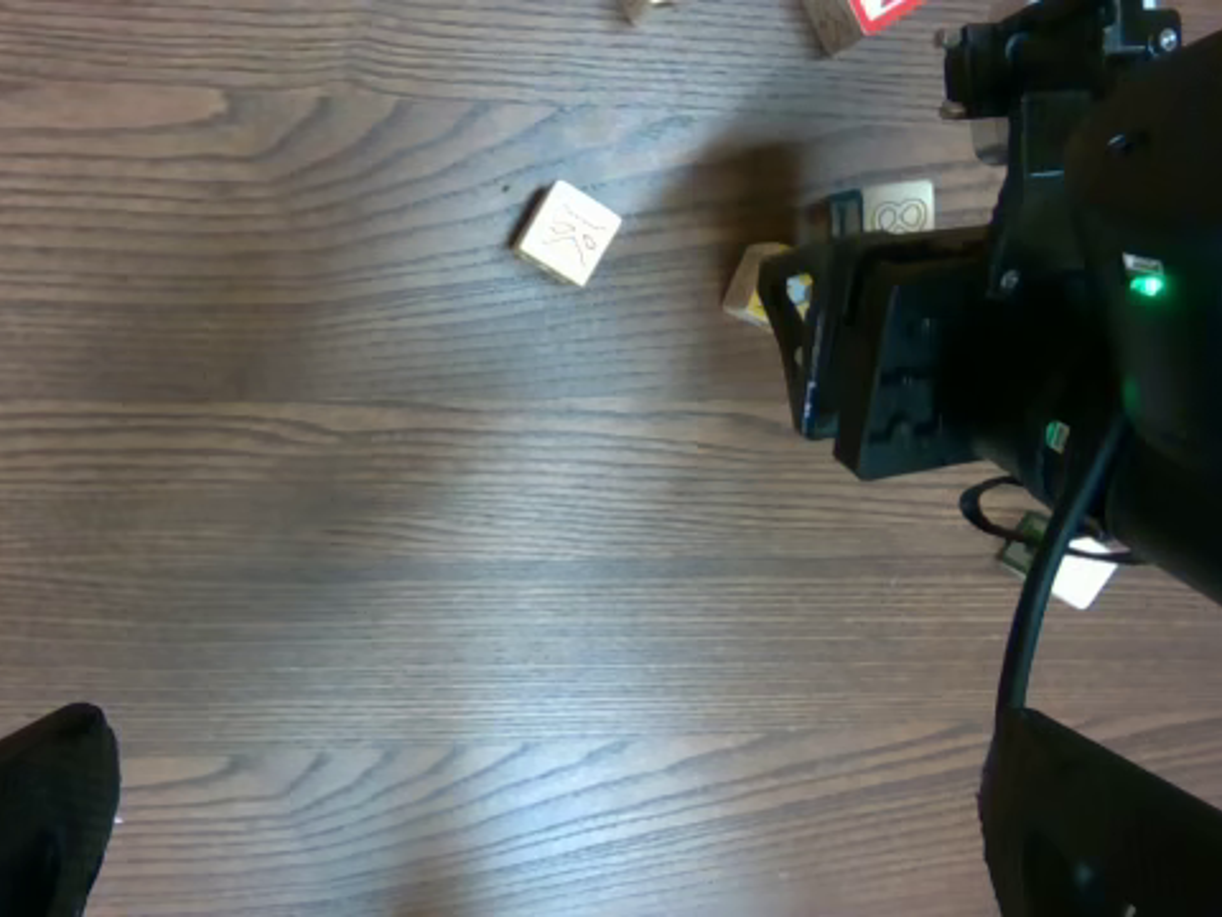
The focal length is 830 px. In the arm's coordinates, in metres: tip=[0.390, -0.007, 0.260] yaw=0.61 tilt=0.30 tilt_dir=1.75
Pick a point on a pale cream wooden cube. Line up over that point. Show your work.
Pale cream wooden cube: pixel (566, 238)
Where the gripper would land: (454, 424)
Gap right in the image ≈ 0.042 m
Gap up in the image ≈ 0.076 m
Image right, in the arm's axes = (cos(yaw), sin(yaw)) = (cos(0.61), sin(0.61)) = (0.820, 0.573)
Image up, in the arm's axes = (-sin(yaw), cos(yaw)) = (-0.573, 0.820)
Move = gap right × image right + gap up × image up = 0.042 × (0.820, 0.573) + 0.076 × (-0.573, 0.820) = (-0.009, 0.086) m
Target = tip + move = (0.390, -0.007) + (-0.009, 0.086) = (0.381, 0.079) m
Length of the move = √((-0.009)² + 0.086²) = 0.086 m
Already lined up (within 0.02 m)? 0.086 ≥ 0.02, so no
